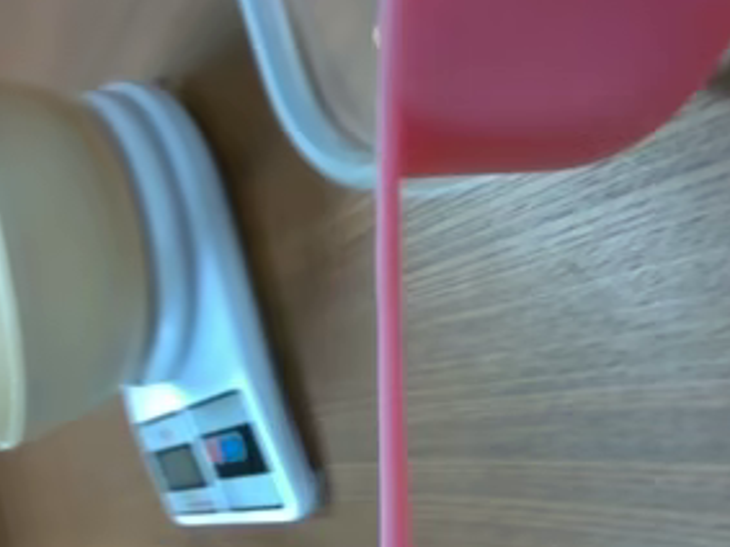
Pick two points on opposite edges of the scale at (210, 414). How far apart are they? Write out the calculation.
Real size ≈ 20.9 cm
Opposite edges: (105, 86), (247, 523)
Size in the image = √((247 - 105)² + (523 - 86)²) = 459 px
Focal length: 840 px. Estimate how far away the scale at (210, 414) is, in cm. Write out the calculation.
Distance = focal length × real size / size in the image = 840 × 20.9 / 459 = 38.2 cm
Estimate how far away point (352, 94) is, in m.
0.18
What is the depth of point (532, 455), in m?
0.25
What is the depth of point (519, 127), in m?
0.11
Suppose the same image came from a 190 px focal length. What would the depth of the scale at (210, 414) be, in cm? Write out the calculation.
Distance = focal length × real size / size in the image = 190 × 20.9 / 459 = 8.7 cm
